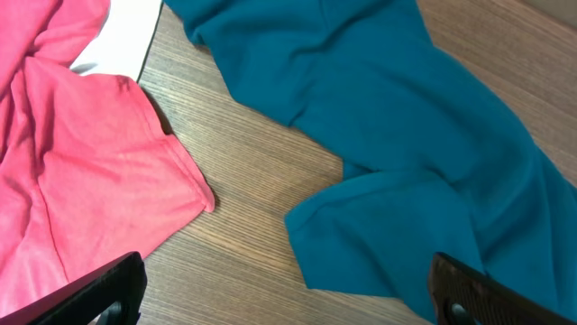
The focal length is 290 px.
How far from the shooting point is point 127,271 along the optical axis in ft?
0.28

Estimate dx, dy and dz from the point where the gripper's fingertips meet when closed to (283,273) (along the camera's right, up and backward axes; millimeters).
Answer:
(-4, -71, -184)

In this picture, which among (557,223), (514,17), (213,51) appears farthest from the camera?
(514,17)

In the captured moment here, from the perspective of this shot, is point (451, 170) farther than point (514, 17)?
No

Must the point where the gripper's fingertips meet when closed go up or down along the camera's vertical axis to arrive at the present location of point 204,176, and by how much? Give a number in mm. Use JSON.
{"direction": "up", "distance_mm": 21}

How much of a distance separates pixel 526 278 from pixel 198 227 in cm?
32.0

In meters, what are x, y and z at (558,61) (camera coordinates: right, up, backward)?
(0.312, 0.117, -0.335)

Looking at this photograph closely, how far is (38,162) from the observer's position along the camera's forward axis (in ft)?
0.78

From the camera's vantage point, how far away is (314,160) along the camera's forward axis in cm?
29.1

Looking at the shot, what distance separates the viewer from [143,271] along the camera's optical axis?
9.6 centimetres

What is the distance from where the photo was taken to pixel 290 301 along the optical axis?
278 millimetres

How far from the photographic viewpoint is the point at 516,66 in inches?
12.89

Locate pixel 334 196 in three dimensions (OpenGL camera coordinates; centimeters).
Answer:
(4.3, -3.1, -27.4)

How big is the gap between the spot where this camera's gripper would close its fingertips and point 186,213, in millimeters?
195

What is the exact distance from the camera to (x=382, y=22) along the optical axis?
0.979ft

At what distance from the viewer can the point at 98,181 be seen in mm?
254

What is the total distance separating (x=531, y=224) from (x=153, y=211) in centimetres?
36.0

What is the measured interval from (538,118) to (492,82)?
0.224ft

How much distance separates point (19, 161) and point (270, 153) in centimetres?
20.5

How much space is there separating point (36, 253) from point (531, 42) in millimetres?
541

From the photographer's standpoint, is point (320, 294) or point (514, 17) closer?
point (320, 294)

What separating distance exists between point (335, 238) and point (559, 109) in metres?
0.30

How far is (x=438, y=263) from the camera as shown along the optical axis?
90 millimetres

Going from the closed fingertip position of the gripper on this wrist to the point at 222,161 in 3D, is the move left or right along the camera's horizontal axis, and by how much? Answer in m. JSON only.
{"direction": "left", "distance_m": 0.062}

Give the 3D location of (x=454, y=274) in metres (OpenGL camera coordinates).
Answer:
(0.046, -0.031, -0.081)

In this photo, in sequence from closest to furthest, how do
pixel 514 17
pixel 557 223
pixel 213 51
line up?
pixel 213 51, pixel 557 223, pixel 514 17
